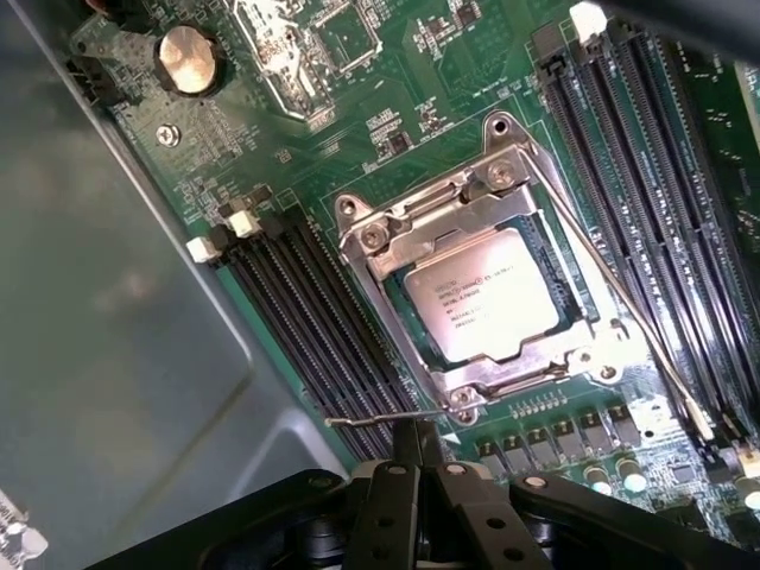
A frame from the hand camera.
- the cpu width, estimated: 43 mm
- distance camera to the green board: 164 mm
